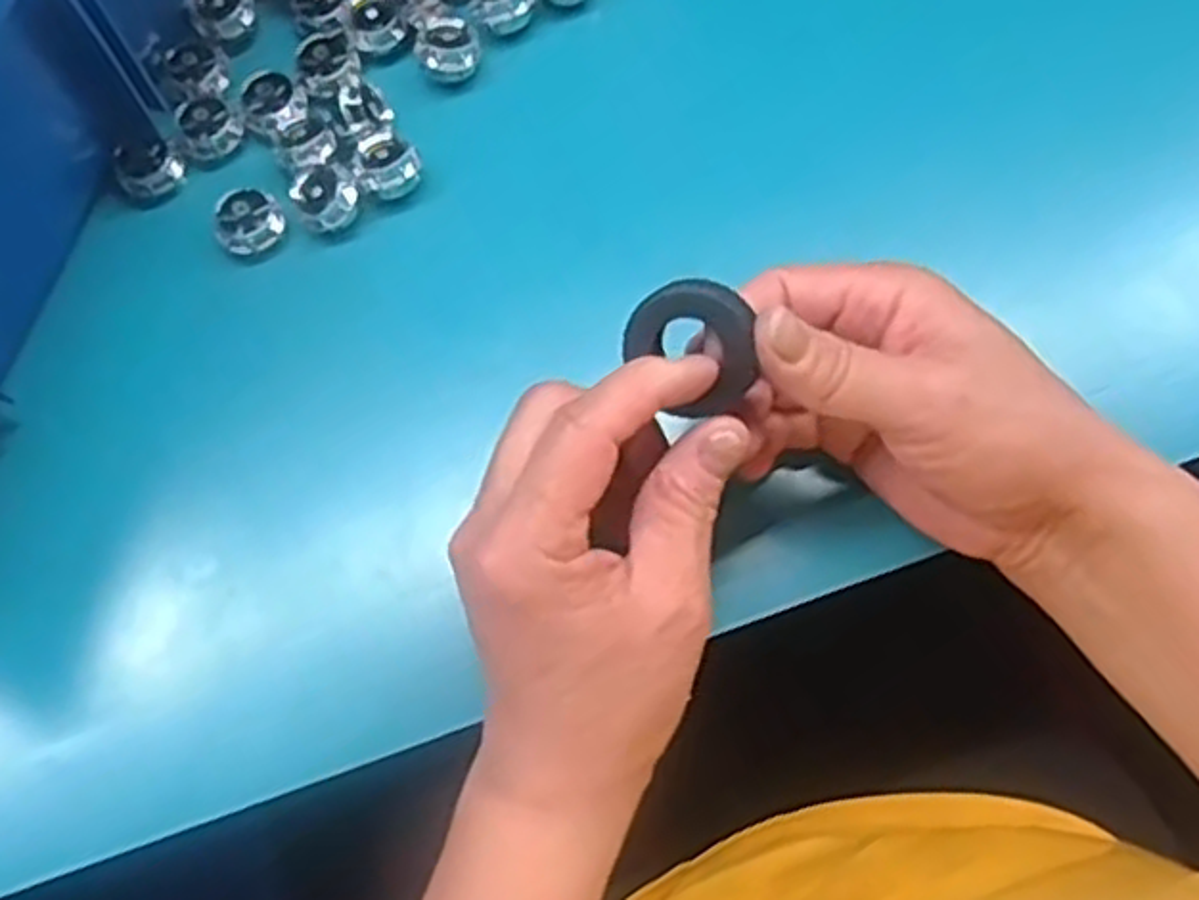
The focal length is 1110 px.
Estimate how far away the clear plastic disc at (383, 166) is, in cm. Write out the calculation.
Edge pixels: (387, 131), (387, 202)
True size: about 2.6 cm
Apparent size = 202 - 131 = 71 px
Depth = focal length * true size / apparent size = 1110 * 2.6 / 71 = 40.6 cm
